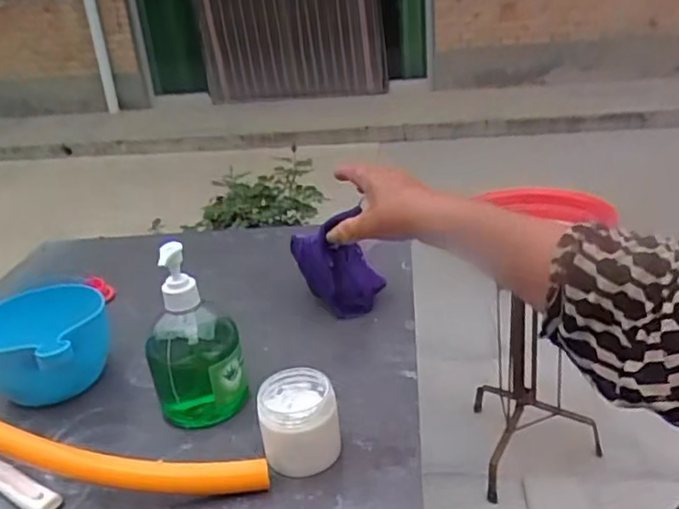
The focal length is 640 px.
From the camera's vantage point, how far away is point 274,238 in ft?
3.263

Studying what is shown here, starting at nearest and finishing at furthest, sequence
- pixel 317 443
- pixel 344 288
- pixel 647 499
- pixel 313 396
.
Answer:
1. pixel 317 443
2. pixel 313 396
3. pixel 344 288
4. pixel 647 499

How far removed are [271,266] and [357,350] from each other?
27.1 centimetres

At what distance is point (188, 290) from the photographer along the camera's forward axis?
57.7 cm

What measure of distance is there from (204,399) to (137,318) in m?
0.225

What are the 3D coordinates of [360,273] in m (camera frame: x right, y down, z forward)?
(0.026, 0.023, 0.772)

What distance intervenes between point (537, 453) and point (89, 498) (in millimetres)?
1478

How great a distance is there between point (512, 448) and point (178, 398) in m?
1.338

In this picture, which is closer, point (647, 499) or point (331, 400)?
point (331, 400)

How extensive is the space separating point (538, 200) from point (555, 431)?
64.1 centimetres

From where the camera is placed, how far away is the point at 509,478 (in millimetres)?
1717

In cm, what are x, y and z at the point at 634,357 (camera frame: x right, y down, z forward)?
(18.7, 6.5, 40.6)

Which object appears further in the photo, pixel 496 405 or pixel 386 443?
pixel 496 405

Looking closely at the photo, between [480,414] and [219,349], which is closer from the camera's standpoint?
[219,349]

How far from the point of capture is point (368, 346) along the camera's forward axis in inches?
27.75

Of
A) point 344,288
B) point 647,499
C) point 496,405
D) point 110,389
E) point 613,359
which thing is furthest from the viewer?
point 496,405

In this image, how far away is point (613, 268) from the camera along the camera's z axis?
1.445 ft

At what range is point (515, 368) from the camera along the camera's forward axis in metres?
1.746

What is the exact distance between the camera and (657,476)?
176.7 cm

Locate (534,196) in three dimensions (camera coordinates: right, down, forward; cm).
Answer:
(53.8, -16.1, 176.7)

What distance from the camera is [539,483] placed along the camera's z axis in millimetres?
1737

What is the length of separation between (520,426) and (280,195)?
0.897 metres

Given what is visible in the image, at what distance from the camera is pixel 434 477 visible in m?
1.736
